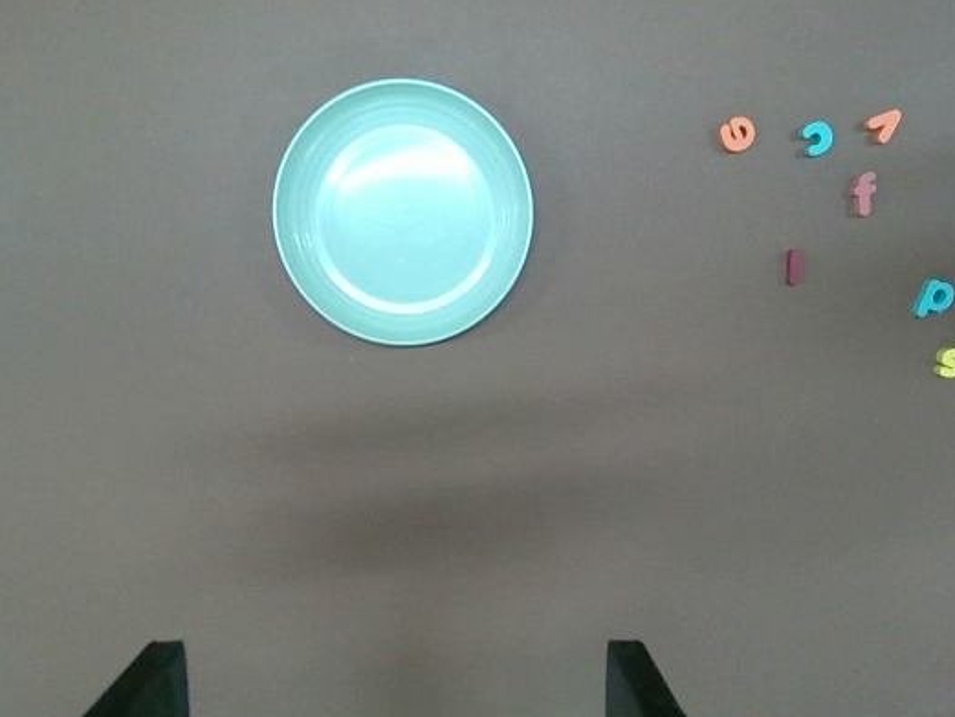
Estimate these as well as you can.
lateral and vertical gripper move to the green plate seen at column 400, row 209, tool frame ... left by 24 millimetres / up by 166 millimetres
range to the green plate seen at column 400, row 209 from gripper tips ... 441 millimetres
